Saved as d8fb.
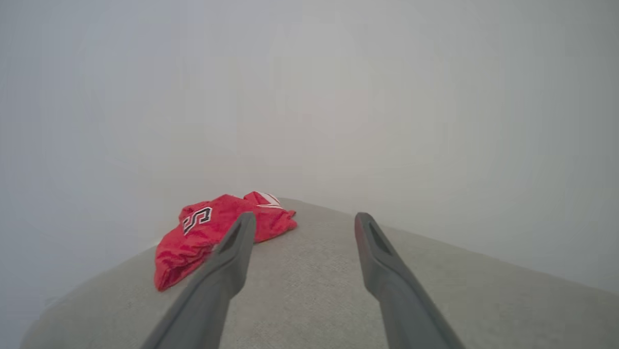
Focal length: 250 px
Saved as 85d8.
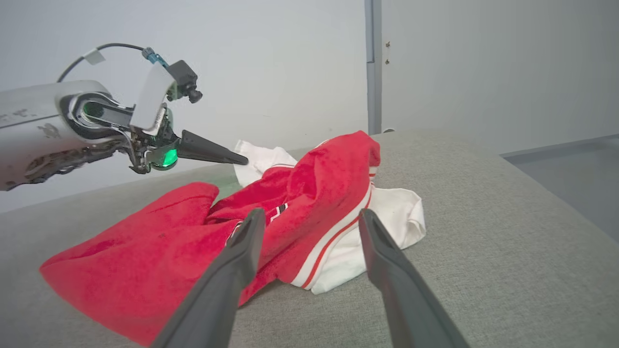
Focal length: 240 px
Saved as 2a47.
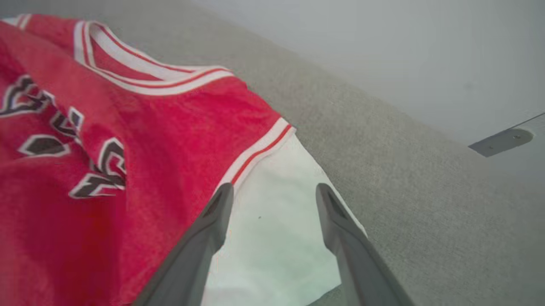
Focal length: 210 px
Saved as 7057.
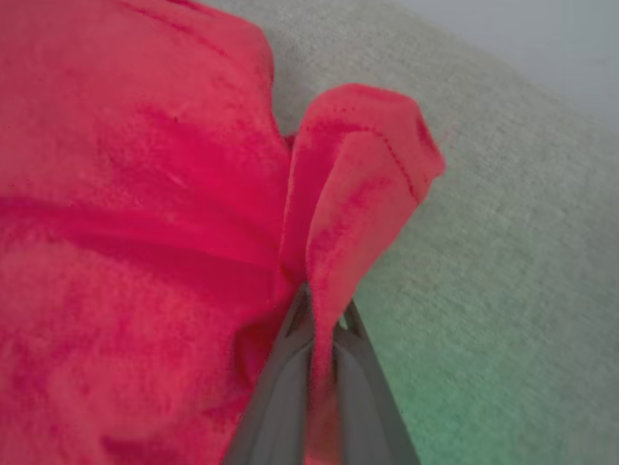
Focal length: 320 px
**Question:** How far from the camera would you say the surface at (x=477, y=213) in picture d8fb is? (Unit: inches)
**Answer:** 18.9

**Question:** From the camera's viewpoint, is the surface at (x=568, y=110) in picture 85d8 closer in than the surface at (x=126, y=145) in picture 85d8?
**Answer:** No

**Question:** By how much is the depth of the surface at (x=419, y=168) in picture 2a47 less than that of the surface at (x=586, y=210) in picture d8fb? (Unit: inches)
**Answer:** 6.8

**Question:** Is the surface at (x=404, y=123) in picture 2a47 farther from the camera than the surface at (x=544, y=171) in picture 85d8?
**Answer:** No

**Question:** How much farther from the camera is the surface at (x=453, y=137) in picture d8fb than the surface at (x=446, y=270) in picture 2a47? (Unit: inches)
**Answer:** 12.1

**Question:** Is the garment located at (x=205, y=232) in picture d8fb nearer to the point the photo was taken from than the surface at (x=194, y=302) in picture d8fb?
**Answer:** No

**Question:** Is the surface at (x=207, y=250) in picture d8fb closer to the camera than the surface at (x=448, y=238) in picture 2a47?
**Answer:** No

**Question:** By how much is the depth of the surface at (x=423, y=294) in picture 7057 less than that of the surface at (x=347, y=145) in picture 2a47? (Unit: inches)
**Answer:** 3.9

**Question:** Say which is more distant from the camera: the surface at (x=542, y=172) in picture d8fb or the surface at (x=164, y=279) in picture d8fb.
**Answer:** surface at (x=542, y=172) in picture d8fb

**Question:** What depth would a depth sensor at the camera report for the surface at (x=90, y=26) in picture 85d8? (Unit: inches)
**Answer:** 17.6

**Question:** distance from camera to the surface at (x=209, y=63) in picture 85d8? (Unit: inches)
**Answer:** 20.4

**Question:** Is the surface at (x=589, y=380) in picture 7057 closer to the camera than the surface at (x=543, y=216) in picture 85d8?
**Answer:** Yes

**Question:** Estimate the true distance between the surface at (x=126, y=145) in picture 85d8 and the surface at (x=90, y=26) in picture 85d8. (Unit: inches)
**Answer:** 16.4

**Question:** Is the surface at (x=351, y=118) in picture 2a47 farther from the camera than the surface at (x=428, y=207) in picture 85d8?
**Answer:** No

